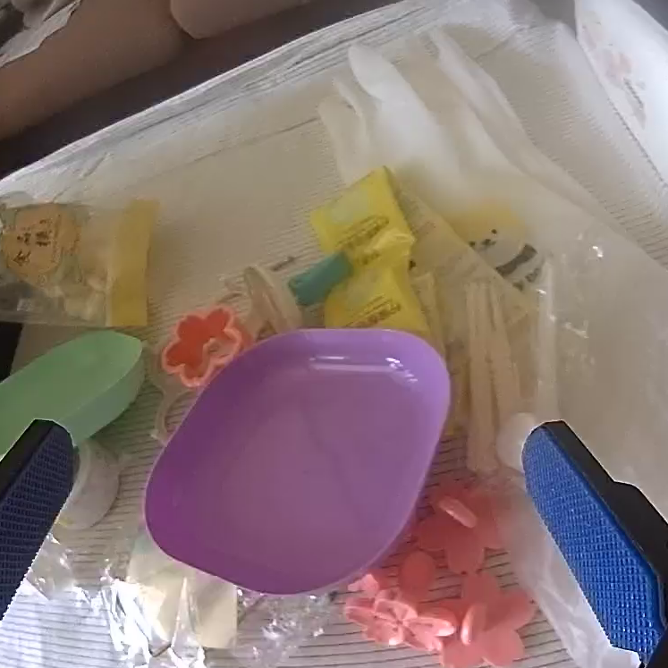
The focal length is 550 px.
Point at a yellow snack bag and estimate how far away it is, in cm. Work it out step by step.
Pixel: (362, 226)
Edges: (319, 243), (401, 211)
Apparent size = √((401 - 319)² + (243 - 211)²) = 88 px
True size ≈ 5.3 cm
Depth = focal length × true size / apparent size = 550 × 5.3 / 88 = 33.1 cm
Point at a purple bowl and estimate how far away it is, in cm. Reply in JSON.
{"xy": [292, 472], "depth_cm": 23.4}
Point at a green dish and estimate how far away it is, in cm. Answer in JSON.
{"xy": [109, 379], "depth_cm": 29.2}
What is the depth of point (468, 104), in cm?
33.6
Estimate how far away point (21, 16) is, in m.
1.260
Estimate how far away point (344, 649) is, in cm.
19.5
